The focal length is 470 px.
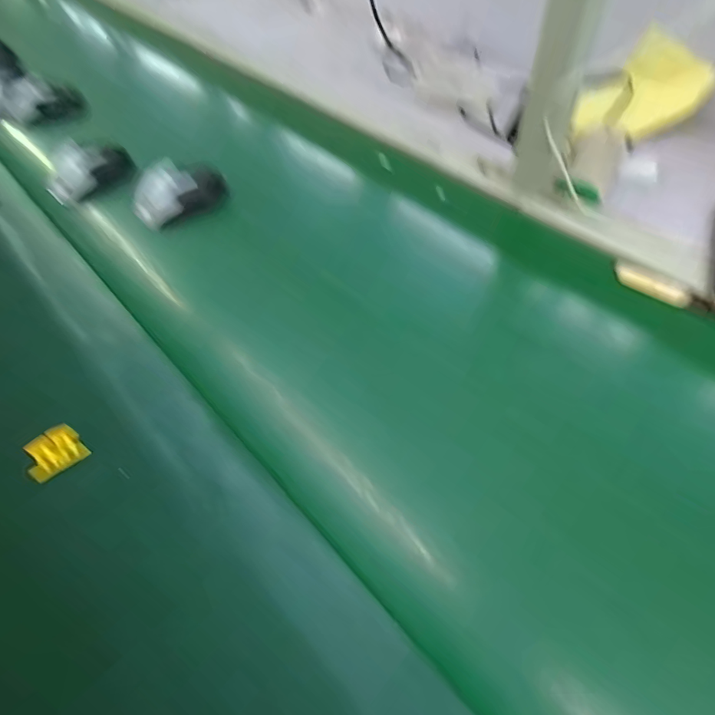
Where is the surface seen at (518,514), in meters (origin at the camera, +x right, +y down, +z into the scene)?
(0.264, 0.257, 0.773)

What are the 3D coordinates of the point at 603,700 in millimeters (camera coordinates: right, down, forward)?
(337, 469, 647)

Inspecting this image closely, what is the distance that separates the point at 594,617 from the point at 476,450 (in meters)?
0.29

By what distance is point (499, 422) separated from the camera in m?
0.79

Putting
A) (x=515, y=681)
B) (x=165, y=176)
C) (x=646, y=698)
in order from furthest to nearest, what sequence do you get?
(x=515, y=681), (x=646, y=698), (x=165, y=176)

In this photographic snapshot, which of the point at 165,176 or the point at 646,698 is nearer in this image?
the point at 165,176

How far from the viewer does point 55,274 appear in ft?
2.20

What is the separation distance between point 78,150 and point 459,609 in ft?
2.85

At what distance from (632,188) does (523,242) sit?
0.19m

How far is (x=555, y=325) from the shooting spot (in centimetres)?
76.7

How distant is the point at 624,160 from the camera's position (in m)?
0.57

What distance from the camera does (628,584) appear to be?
0.70 metres

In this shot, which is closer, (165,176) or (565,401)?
(165,176)

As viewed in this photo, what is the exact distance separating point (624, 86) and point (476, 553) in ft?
2.34

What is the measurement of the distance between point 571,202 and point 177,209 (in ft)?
1.53

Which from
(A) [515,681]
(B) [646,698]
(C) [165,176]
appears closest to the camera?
(C) [165,176]

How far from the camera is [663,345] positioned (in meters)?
0.73

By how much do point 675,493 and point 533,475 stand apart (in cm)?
19.9

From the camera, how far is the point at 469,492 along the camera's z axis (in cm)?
78.3

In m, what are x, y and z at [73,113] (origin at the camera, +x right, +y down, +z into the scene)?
(-0.531, -0.455, 0.882)

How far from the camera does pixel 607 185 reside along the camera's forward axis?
550 millimetres

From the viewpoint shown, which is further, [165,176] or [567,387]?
[567,387]

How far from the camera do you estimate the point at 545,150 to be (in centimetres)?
48.6
